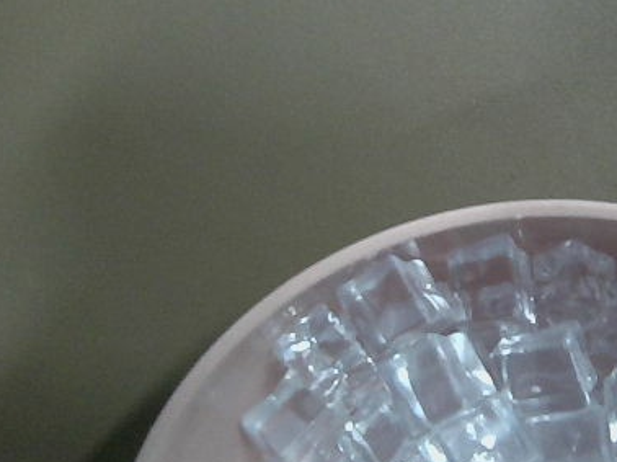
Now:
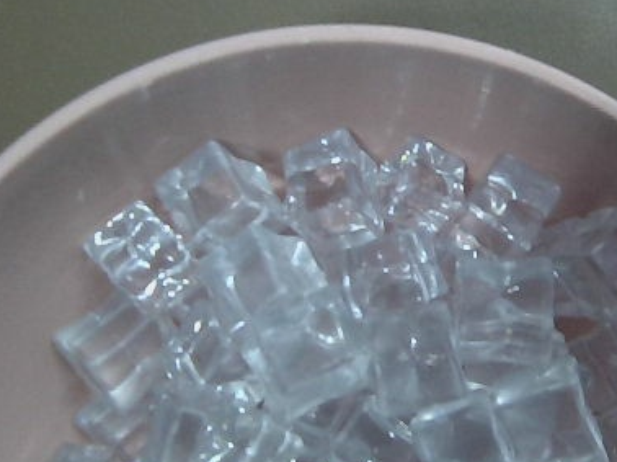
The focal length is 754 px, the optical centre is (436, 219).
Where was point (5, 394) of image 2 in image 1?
out of view
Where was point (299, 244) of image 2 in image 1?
[464, 340]
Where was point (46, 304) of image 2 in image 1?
[240, 397]
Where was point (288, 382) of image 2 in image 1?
out of view
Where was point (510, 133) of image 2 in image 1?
out of view
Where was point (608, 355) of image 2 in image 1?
out of view
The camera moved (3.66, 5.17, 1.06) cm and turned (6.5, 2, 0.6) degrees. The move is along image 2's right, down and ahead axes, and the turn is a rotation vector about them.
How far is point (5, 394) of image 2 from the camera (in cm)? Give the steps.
Same point in image 1: out of view, so can't triangulate
Depth by eye ≈ 18.6 cm
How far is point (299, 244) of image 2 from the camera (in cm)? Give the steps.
Same point in image 1: (464, 340)
Lens distortion: small
Corrected for the turn = (464, 340) rotated by (-6.5, -2, -0.6) degrees = (440, 429)
Parallax in y = 429 − 244 = 185 px
Pixels from centre = 429 − 219 = 210 px
Depth = (focal length × move down − pixels from centre × move ahead) / parallax = (754 × 5.17 − 210 × 1.06) / 185 = (3898.18 − 222.6) / 185 = 3675.58 / 185 = 19.9 cm
